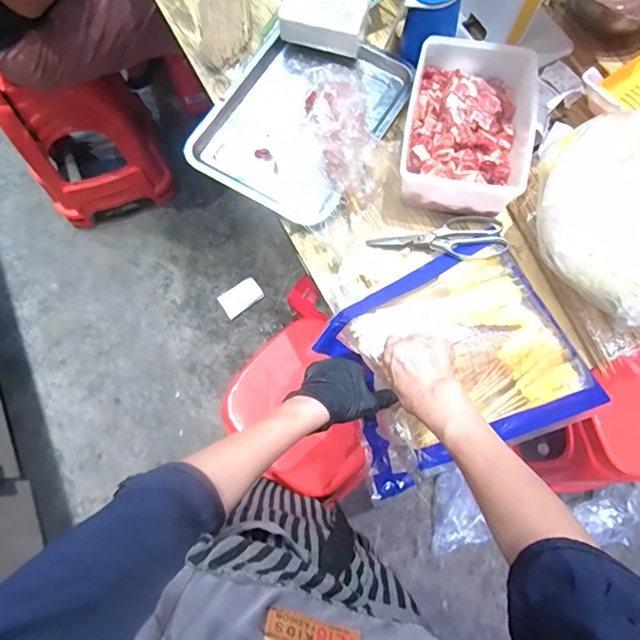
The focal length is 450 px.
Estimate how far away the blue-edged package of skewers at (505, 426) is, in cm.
61.0
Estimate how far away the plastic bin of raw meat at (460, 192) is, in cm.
67.3
